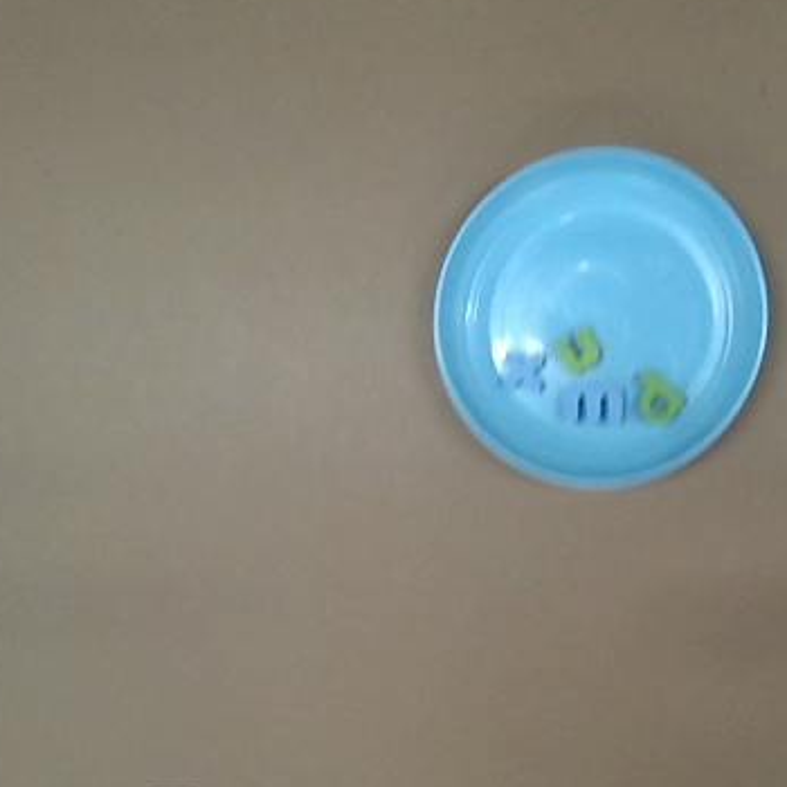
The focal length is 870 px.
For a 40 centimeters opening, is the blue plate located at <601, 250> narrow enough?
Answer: yes
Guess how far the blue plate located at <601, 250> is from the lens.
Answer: About 21.1 inches.
